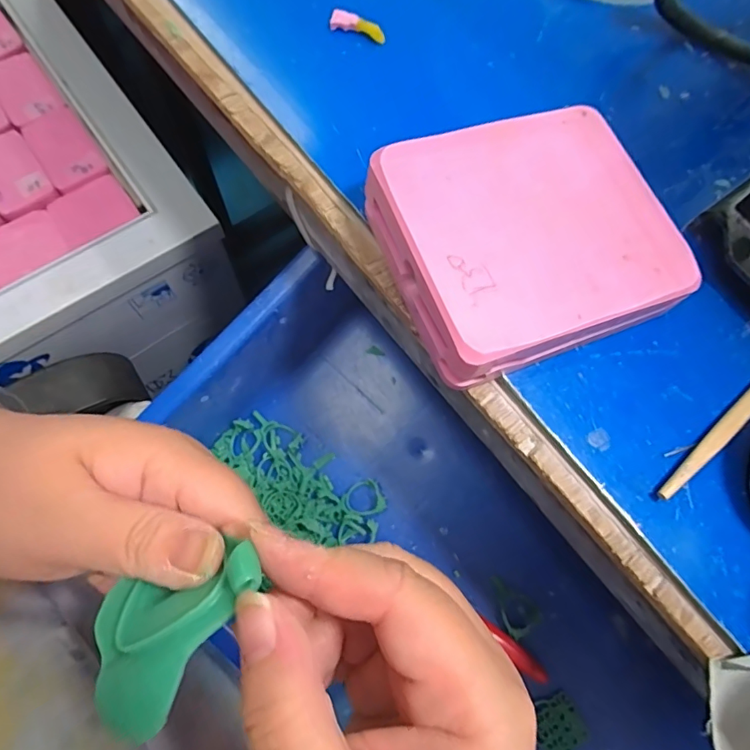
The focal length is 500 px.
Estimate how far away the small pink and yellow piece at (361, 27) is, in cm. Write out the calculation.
Opposite edges: (329, 18), (384, 35)
Real span ≈ 2.6 cm
Apparent span = √((384 − 329)² + (35 − 18)²) = 58 px
Depth = focal length × real span ÷ apparent span = 500 × 2.6 ÷ 58 = 22.4 cm
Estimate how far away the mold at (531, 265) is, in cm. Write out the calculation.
Opposite edges: (395, 282), (650, 186)
Real span ≈ 10.1 cm
Apparent span = √((650 − 395)² + (282 − 186)²) = 272 px
Depth = focal length × real span ÷ apparent span = 500 × 10.1 ÷ 272 = 18.6 cm
